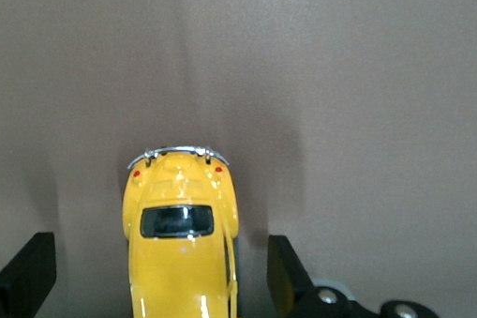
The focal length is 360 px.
Prompt: Give the lateral move that would center the gripper on the yellow beetle car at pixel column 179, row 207. [centimeters] Use signs: + is left.
Response: -0.7

Prompt: In the wrist camera, up or down from the end effector centerline, how far is the yellow beetle car, in centimeters? Count down as positive.
Response: -2.9

Prompt: Need depth of the yellow beetle car from the camera. [centimeters]
Response: 13.0

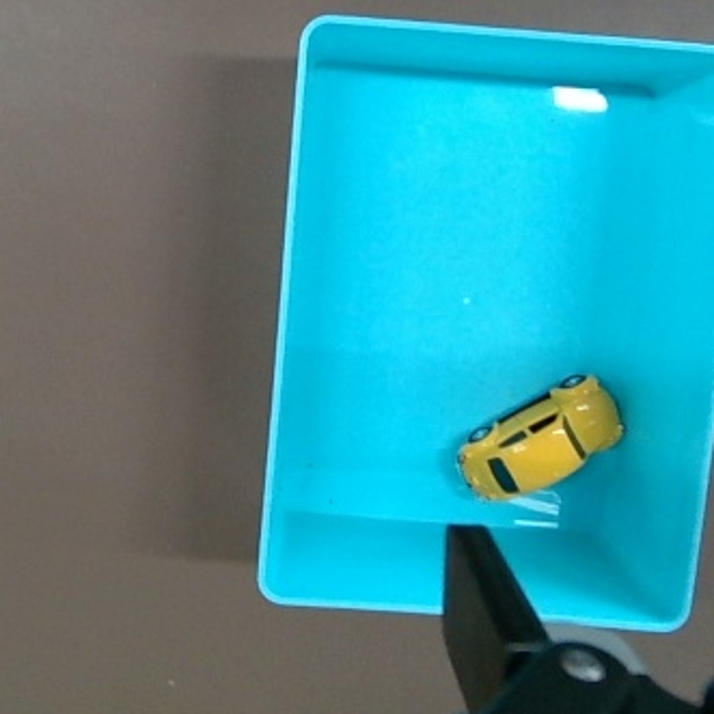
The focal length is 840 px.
Prompt: Give the lateral move that would center the gripper on the yellow beetle car. [centimeters] Positive means left.
Response: -18.7

Prompt: In the wrist camera, up or down from the end effector centerline, how far is the turquoise bin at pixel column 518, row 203, in centimeters? Use signs: + is down.
Response: -3.8

Prompt: Need depth of the turquoise bin from the camera. [centimeters]
Response: 53.9

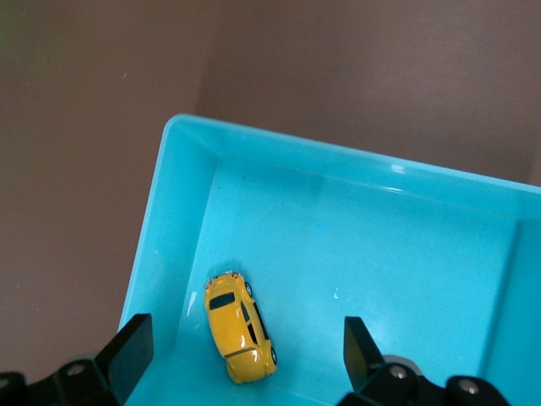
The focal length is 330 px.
Prompt: Give the lateral move that would center the gripper on the yellow beetle car. [centimeters] Positive means left.
Response: 1.9

Prompt: In the wrist camera, up or down from the end effector centerline, how far is the yellow beetle car, in centimeters? Use signs: + is down.
Response: 6.8

Prompt: Need depth of the turquoise bin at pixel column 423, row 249 from the camera. [centimeters]
Response: 30.9

